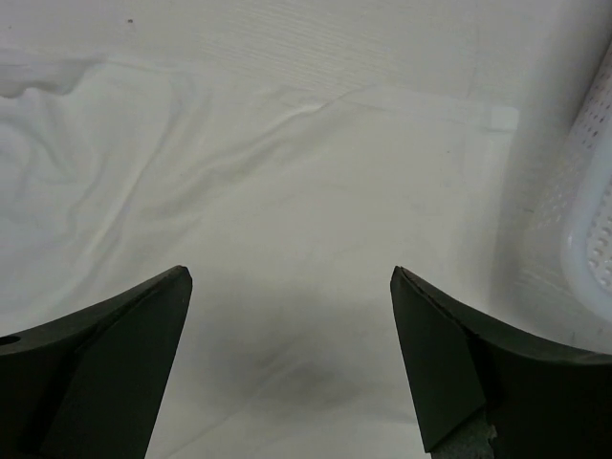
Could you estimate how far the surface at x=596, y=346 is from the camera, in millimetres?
The depth is 302 millimetres.
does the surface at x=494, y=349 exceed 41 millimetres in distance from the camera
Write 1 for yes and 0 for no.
1
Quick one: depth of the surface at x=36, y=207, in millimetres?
Roughly 273 millimetres.
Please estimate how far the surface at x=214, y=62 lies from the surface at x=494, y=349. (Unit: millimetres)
The distance is about 287 millimetres.
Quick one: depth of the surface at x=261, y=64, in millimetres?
291 millimetres or so.
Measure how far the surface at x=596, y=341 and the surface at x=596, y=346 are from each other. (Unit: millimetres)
I get 4 millimetres.
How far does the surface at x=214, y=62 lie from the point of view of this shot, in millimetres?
I'd estimate 288 millimetres.
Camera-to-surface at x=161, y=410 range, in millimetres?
It's roughly 275 millimetres from the lens.
